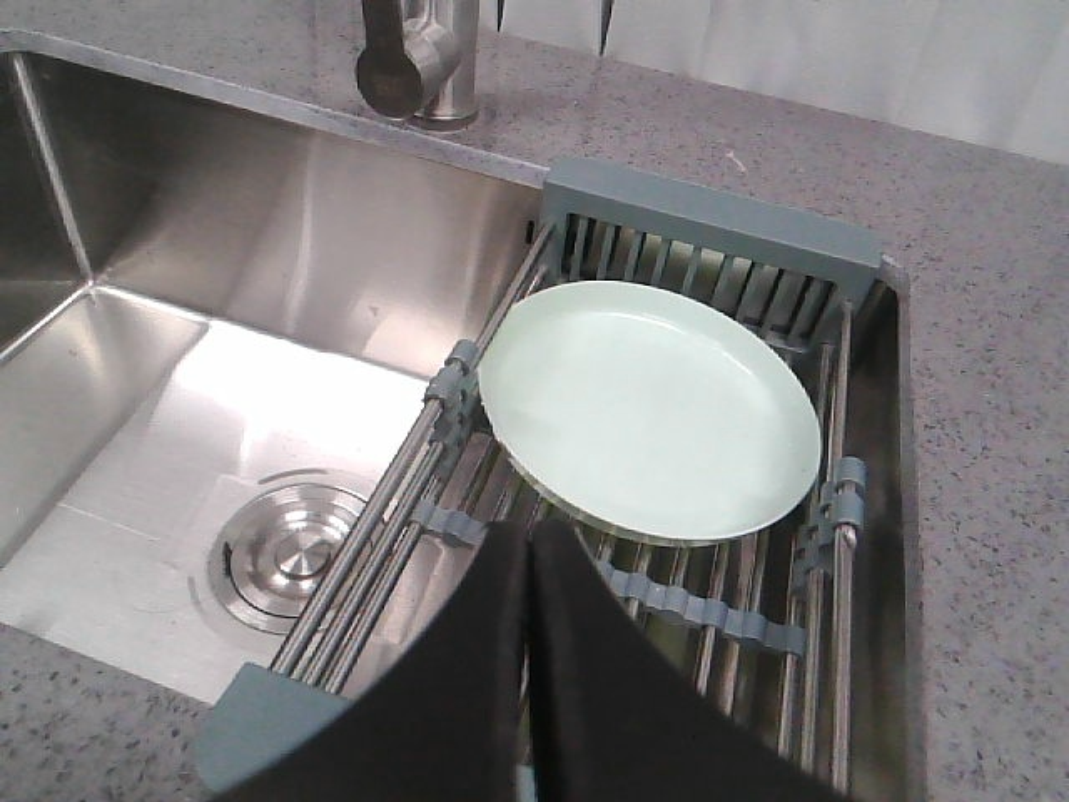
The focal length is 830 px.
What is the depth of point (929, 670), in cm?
27.4
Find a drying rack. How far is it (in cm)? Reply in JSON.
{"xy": [752, 614], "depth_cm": 36.2}
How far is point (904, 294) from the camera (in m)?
0.429
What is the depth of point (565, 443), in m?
0.407
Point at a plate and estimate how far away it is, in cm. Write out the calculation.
Position in the image: (652, 416)
Edge pixels: (494, 338), (803, 492)
Span in pixels = √((803 - 494)² + (492 - 338)²) = 345 px
True span ≈ 16.6 cm
Depth = focal length · true span / span in pixels = 830 · 16.6 / 345 = 39.9 cm
